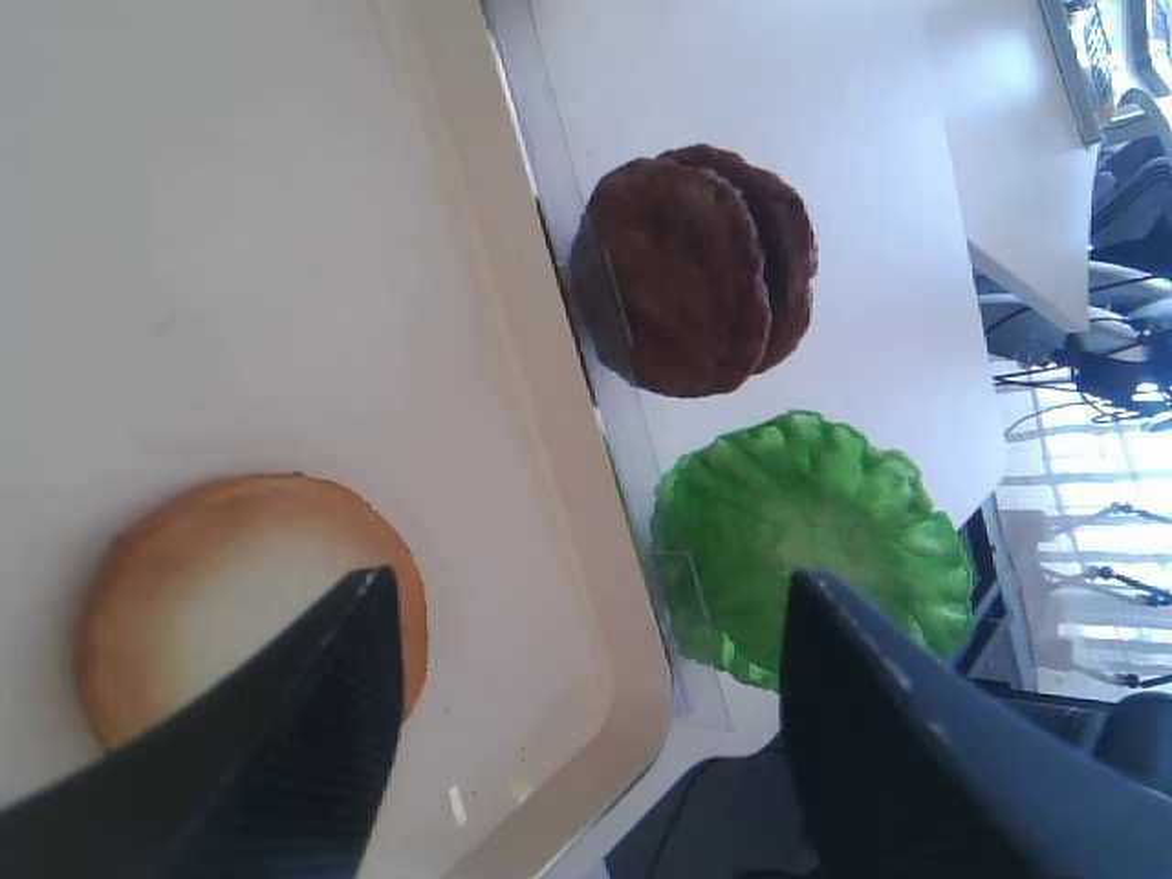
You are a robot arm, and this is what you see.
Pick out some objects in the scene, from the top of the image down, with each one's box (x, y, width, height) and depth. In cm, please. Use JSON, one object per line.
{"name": "beige tray", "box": [0, 0, 670, 879], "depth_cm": 26.2}
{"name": "brown meat patty", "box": [661, 145, 158, 229], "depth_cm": 30.8}
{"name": "brown meat patty", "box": [571, 159, 200, 238], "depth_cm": 31.5}
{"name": "green lettuce leaf", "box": [652, 412, 320, 278], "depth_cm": 36.3}
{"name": "beige round bread slice", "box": [77, 474, 350, 273], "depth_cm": 24.0}

